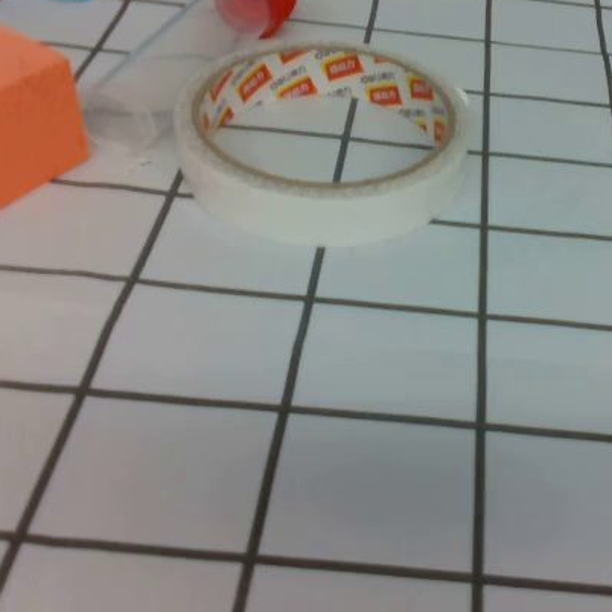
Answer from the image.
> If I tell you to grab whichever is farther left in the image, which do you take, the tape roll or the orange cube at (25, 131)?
the orange cube
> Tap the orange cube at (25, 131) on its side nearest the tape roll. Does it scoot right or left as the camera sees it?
left
